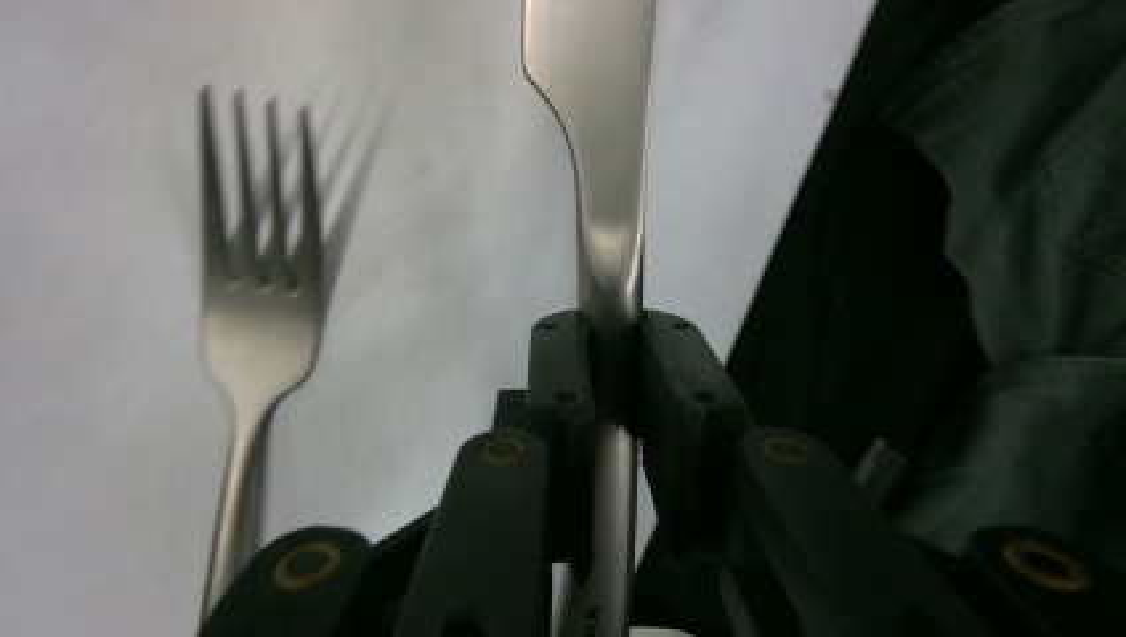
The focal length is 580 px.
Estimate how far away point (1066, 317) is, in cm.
21.4
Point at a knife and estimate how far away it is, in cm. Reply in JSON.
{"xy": [588, 35], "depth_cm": 7.9}
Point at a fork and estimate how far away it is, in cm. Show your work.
Position in the image: (264, 285)
Opposite edges: (207, 354), (315, 353)
Apparent size = √((315 − 207)² + (354 − 353)²) = 108 px
Real size ≈ 2.2 cm
Distance from the camera = focal length × real size ÷ apparent size = 580 × 2.2 ÷ 108 = 11.8 cm
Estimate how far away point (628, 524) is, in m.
0.10
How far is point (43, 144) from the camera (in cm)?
11.3
